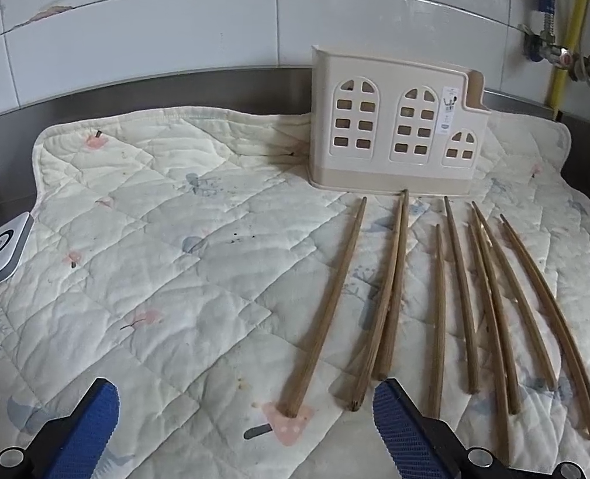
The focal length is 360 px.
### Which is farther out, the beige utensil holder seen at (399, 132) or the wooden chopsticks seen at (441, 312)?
the beige utensil holder

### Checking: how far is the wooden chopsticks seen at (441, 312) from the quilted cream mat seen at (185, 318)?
approx. 17.2 centimetres

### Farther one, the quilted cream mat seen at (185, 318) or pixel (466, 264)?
pixel (466, 264)

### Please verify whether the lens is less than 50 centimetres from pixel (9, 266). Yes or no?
yes

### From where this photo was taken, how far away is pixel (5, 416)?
approx. 14.1 centimetres

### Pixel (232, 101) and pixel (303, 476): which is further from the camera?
pixel (232, 101)

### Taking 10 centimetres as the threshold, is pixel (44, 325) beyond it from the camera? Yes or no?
yes

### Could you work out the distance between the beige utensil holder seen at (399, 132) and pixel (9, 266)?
approx. 37.9 centimetres

